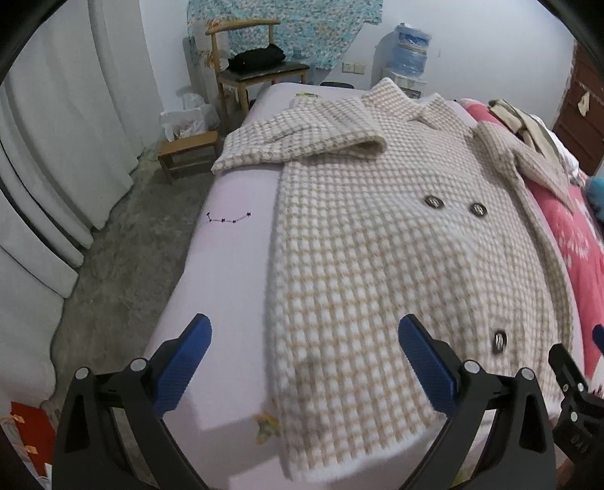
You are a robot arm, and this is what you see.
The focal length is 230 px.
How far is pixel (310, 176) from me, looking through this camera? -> 27.1 cm
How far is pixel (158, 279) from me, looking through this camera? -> 70.9 cm
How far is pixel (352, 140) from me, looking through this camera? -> 26.9 cm
